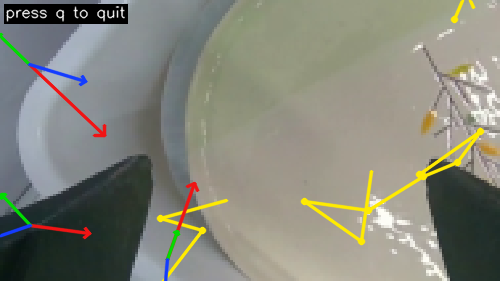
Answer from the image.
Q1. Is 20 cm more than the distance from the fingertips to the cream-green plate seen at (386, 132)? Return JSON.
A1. {"value": true}

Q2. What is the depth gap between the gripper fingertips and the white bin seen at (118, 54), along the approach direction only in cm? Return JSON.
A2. {"value_cm": 9.0}

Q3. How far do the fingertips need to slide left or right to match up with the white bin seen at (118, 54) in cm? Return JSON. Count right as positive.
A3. {"right_cm": -8.7}

